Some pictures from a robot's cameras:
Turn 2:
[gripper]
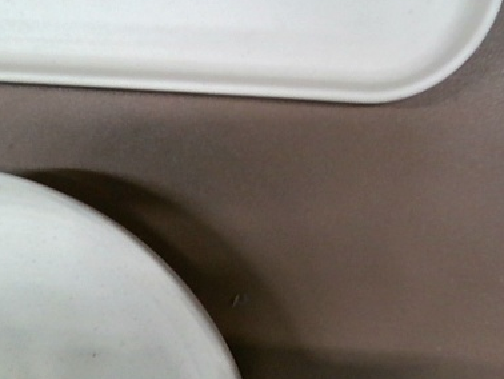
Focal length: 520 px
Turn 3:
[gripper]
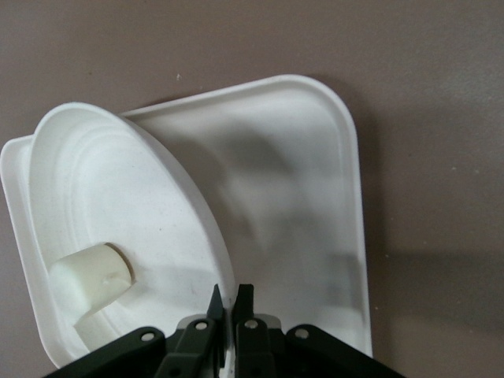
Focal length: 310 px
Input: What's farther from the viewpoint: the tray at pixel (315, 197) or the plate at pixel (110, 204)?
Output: the plate
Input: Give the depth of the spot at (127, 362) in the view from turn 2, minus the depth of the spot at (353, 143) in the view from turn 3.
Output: 45mm
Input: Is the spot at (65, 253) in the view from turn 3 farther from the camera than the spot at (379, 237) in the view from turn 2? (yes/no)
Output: yes
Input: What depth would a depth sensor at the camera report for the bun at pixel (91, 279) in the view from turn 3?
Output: roughly 181mm
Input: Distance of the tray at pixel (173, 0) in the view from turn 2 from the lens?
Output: roughly 163mm
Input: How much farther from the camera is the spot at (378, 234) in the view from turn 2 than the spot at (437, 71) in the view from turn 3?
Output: 33mm
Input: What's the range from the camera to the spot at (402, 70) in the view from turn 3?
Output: roughly 136mm
